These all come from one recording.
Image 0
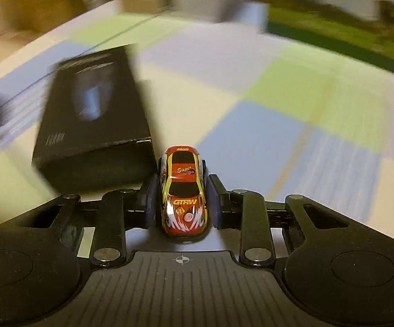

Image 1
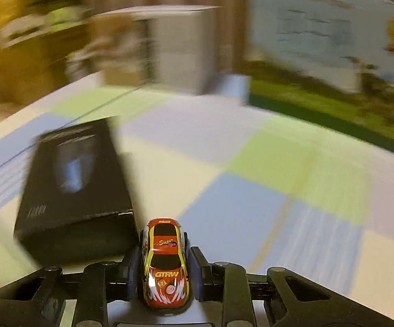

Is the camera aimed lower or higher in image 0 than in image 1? Lower
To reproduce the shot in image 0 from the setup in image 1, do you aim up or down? Down
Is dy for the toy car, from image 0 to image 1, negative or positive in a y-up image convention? Negative
